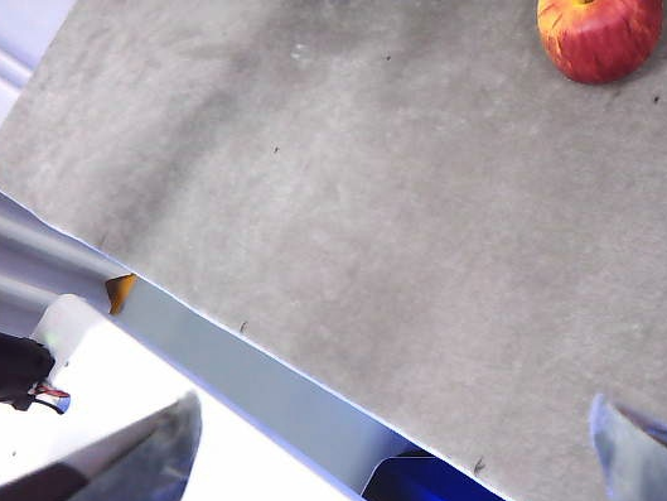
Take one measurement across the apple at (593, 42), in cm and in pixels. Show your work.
Real size ≈ 6.7 cm
Edge pixels: (541, 42), (657, 42)
Size in pixels = 657 - 541 = 116 px
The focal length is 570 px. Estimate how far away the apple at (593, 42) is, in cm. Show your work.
Distance = focal length * real size / size in pixels = 570 * 6.7 / 116 = 32.9 cm
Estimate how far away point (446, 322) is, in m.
0.369
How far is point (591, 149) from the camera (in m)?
0.361
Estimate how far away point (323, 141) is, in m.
0.469
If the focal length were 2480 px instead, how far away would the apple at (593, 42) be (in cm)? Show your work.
Distance = focal length * real size / size in pixels = 2480 * 6.7 / 116 = 143.2 cm
